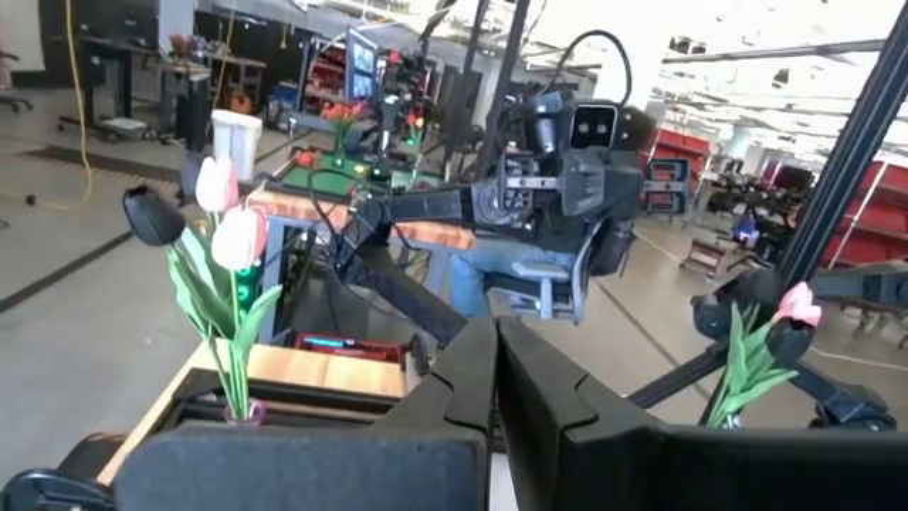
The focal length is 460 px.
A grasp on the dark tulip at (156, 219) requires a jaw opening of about three centimetres.
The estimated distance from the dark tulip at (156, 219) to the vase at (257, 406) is twenty-two centimetres.
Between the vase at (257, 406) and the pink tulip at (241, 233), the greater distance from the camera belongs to the vase.
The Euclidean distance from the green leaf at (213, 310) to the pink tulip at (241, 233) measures eight centimetres.
